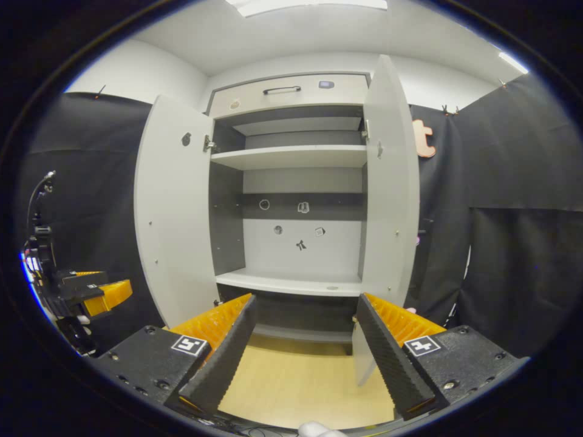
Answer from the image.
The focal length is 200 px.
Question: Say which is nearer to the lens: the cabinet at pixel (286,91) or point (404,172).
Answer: point (404,172)

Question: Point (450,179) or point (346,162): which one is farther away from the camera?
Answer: point (450,179)

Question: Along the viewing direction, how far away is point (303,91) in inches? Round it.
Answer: 19

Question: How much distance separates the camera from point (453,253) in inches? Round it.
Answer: 35

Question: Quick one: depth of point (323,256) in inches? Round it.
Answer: 34

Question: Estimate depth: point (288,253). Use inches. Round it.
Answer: 35

